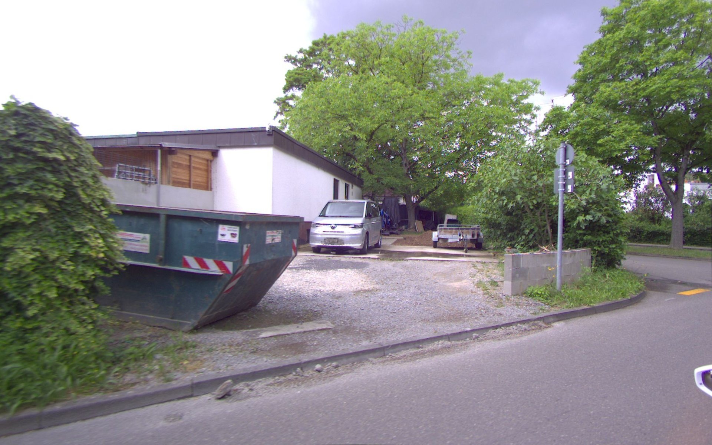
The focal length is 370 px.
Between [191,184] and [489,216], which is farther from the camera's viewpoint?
[489,216]

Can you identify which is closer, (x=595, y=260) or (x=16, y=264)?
(x=16, y=264)

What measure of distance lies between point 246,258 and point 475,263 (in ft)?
23.0

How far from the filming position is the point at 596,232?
9638mm

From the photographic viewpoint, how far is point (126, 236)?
184 inches

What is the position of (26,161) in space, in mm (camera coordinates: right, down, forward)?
(-3034, -558, 3332)

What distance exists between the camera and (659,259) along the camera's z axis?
51.9 feet

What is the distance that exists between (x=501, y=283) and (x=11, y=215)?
716 centimetres

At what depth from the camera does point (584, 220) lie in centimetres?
958

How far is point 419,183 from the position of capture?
2347cm

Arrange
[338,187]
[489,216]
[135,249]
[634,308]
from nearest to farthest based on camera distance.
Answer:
[135,249], [634,308], [489,216], [338,187]

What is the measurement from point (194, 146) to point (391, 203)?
44.2 ft

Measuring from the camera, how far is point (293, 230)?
5890 mm

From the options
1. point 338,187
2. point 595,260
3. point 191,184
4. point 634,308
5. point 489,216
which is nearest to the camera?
point 634,308

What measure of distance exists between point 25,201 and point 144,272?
1.57 metres

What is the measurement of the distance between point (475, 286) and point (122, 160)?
10.2 metres

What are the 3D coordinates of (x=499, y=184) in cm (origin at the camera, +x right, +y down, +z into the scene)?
(388, -108, 1007)

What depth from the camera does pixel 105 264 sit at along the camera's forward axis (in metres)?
4.06

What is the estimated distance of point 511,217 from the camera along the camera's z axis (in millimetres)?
12916

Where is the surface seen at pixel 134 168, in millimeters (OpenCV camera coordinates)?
(-6372, -1544, 10389)

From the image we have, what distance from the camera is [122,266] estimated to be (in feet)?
15.5

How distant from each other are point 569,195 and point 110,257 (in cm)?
913

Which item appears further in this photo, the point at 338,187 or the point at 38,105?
the point at 338,187
